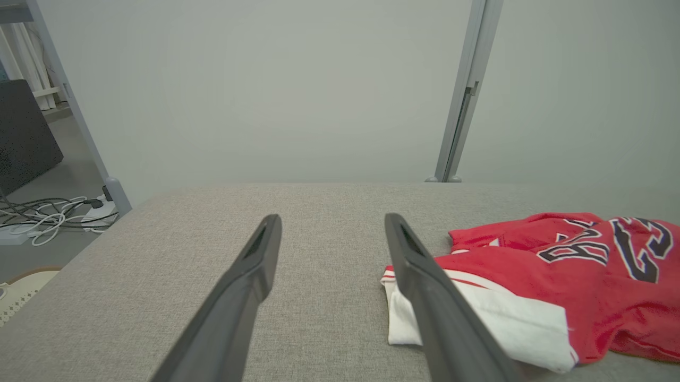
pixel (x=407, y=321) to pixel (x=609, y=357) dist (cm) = 17.0
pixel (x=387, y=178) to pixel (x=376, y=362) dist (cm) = 62.0
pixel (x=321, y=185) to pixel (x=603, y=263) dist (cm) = 36.7
